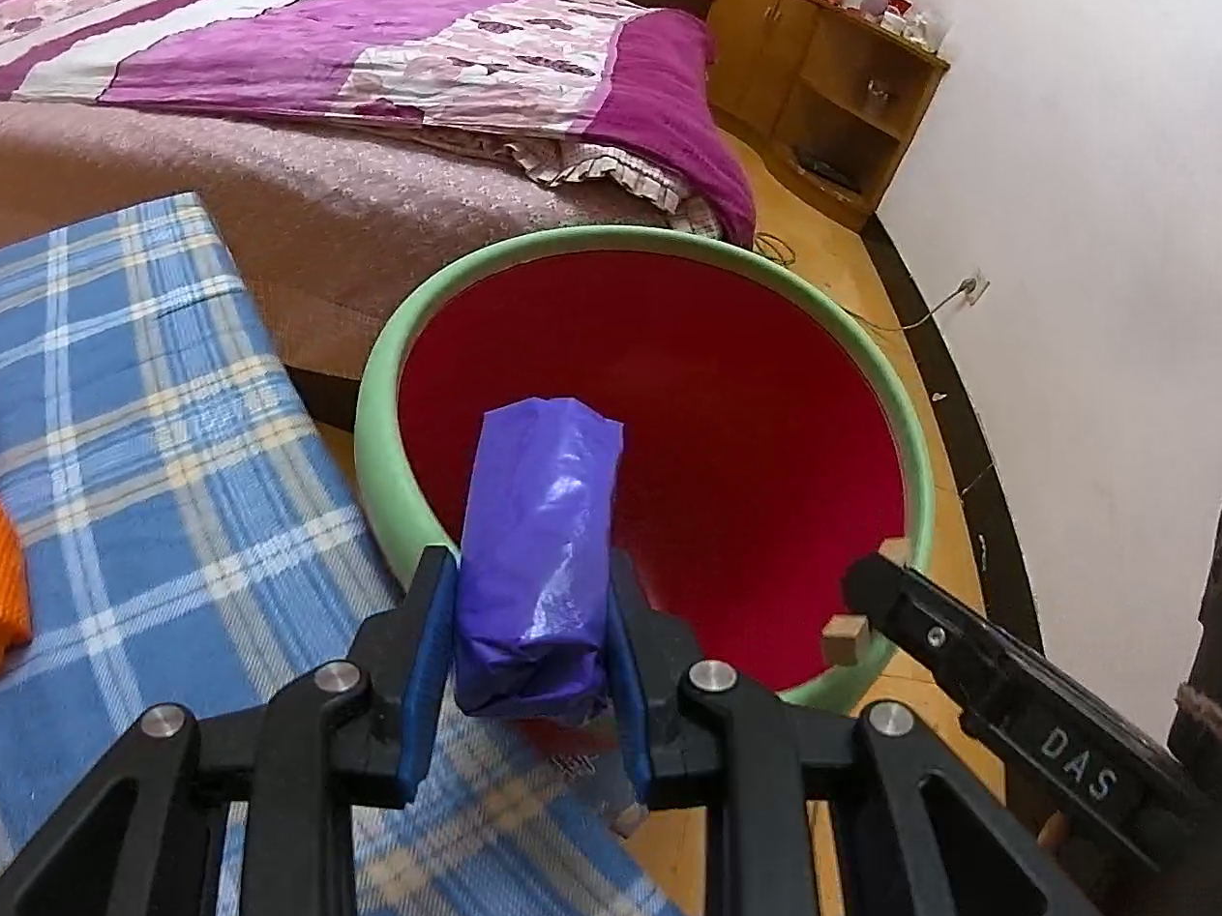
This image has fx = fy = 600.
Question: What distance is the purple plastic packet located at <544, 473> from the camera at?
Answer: Maybe 12.3cm.

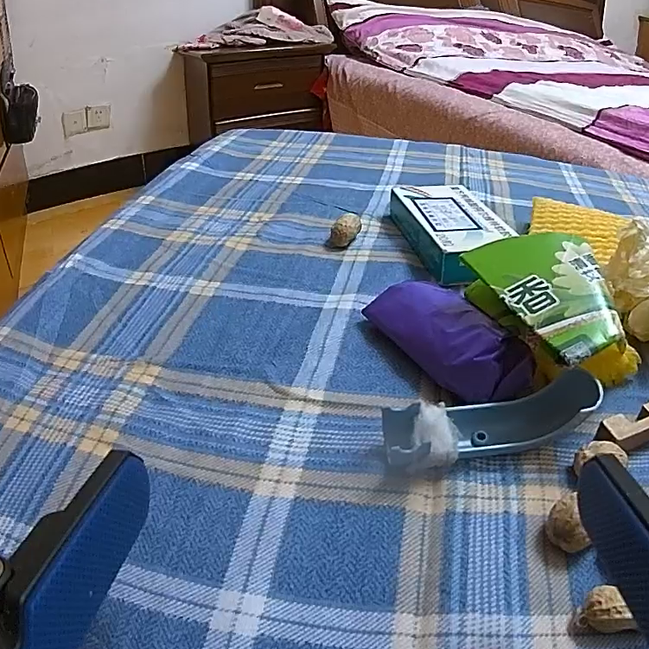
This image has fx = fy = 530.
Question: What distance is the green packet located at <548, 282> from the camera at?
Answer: Maybe 18.6cm.

